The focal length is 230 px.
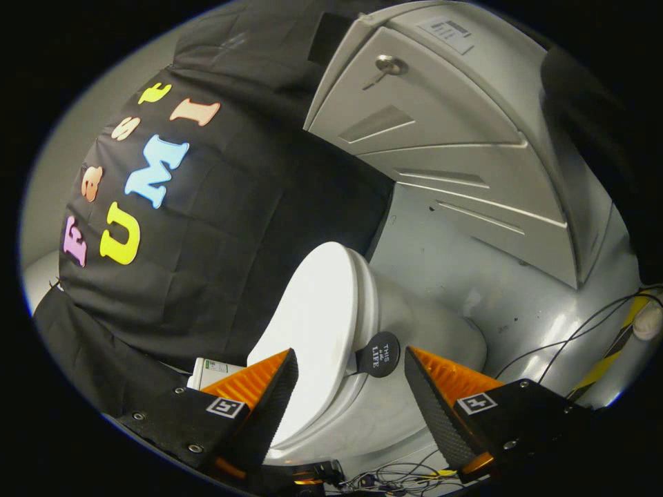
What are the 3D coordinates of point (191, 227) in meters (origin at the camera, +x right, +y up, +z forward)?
(-0.645, 0.116, 0.896)

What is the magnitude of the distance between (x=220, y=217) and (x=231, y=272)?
28.7cm

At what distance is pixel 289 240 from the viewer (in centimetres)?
102.9

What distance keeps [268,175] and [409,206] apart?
664mm

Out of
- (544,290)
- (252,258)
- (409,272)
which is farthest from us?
(252,258)

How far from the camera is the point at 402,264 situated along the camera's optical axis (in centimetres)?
86.3

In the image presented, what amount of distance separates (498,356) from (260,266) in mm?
981

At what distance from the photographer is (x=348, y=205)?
1098 millimetres

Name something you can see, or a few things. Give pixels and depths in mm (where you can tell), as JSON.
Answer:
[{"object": "small white box", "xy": [213, 371], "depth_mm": 426}, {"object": "black cloth wall", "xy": [230, 228], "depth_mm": 945}, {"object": "yellow-and-black strip", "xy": [610, 359]}, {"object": "grey cabinet", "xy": [444, 138]}, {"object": "white toilet", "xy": [420, 345]}, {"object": "grey floor", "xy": [458, 255], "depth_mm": 630}]

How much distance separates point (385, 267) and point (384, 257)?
0.066 metres

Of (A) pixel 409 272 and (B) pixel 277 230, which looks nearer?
(A) pixel 409 272

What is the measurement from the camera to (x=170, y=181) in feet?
2.719

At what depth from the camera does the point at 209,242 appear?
928 millimetres

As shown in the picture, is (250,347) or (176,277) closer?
(176,277)

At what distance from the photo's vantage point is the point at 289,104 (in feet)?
2.817

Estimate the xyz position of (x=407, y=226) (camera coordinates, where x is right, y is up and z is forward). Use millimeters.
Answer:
(328, 111, 936)

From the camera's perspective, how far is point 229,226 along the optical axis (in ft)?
3.096

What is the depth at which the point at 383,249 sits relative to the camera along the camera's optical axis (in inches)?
40.27
